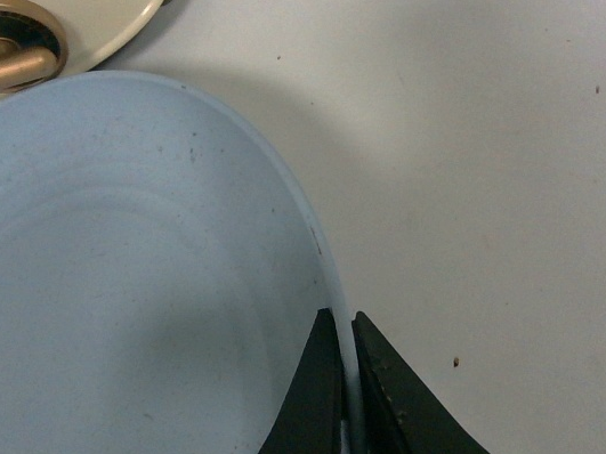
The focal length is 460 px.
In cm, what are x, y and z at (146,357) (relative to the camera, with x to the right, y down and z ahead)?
(-4.6, 3.8, 13.2)

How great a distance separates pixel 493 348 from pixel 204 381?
85 mm

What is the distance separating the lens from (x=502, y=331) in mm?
139

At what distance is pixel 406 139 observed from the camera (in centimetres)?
15.7

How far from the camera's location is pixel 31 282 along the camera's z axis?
6.15 inches

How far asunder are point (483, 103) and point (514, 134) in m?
0.01

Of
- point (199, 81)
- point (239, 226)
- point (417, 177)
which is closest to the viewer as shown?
point (239, 226)

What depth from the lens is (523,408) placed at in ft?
0.44

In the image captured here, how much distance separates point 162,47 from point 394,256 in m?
0.12

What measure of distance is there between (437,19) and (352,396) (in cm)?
14.1

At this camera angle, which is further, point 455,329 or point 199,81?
point 199,81

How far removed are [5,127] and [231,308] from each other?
0.11 metres

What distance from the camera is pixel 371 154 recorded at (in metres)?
0.16

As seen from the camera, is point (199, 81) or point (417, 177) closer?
point (417, 177)

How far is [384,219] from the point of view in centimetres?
15.1

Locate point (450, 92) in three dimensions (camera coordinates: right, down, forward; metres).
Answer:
(0.051, -0.047, 0.159)

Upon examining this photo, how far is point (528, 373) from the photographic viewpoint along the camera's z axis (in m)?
0.14

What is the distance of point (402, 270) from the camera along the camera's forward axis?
0.480ft

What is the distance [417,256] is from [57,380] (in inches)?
4.68

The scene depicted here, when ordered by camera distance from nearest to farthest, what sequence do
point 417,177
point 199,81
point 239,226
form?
point 239,226
point 417,177
point 199,81

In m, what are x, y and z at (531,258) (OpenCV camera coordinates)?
(0.070, 0.010, 0.142)

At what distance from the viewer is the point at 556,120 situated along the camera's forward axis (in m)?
0.15
